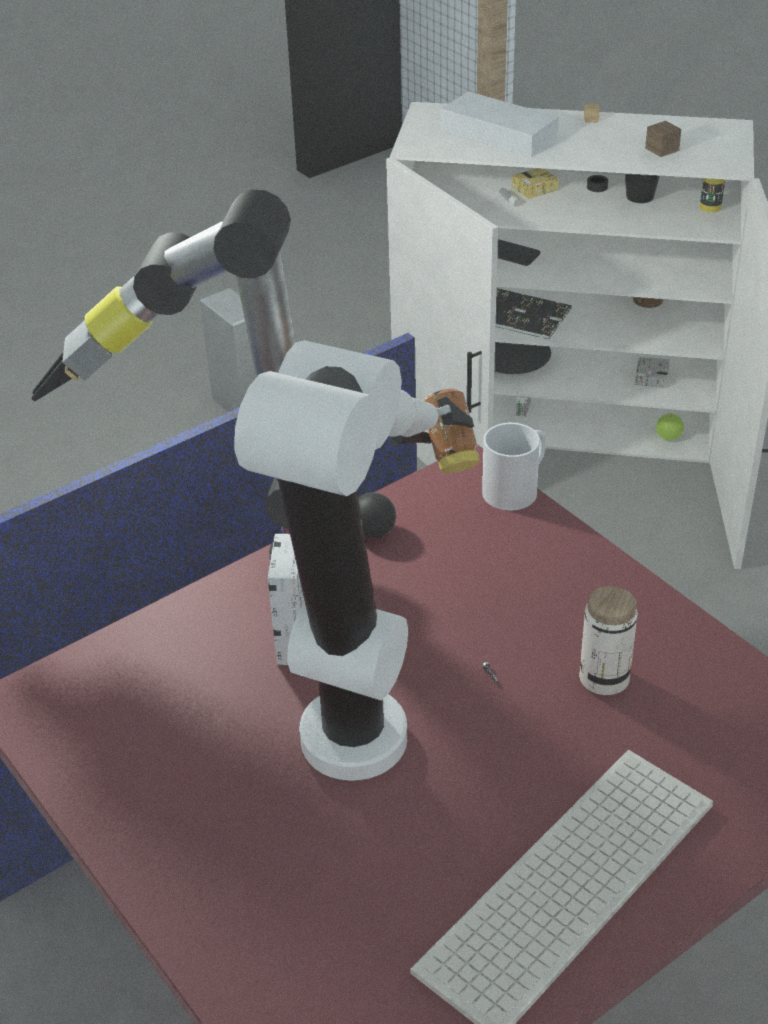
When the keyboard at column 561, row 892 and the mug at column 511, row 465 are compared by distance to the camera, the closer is the keyboard.
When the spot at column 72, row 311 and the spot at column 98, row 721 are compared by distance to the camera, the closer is the spot at column 98, row 721.
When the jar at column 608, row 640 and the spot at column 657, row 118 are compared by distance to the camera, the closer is the jar at column 608, row 640.
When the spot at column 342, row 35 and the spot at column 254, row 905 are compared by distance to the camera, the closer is the spot at column 254, row 905.
